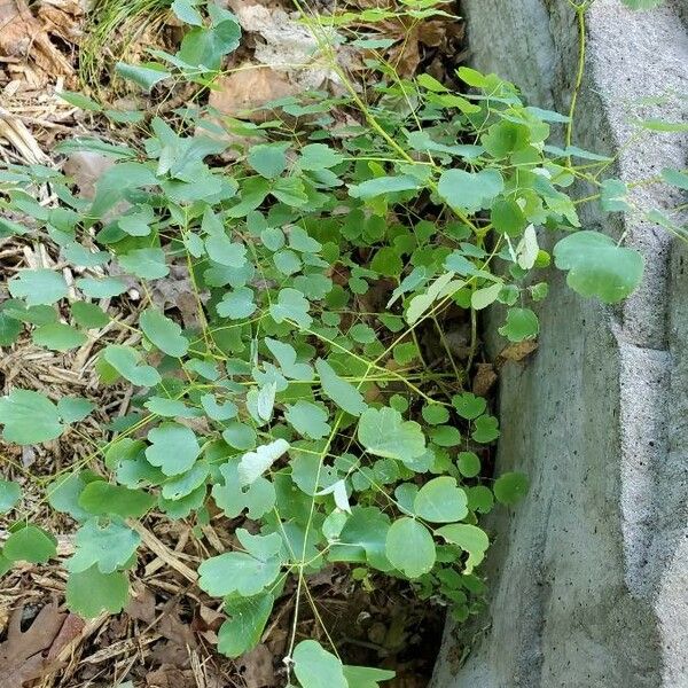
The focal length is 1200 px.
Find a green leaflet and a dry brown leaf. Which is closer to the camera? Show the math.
Green leaflet: pixel (599, 266), depth: about 52.1 cm
Dry brown leaf: pixel (250, 91), depth: about 75.7 cm
Compare the depths: 52.1 < 75.7
Closer: green leaflet
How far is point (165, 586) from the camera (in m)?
0.678
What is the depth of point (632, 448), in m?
0.545
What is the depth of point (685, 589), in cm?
51.1
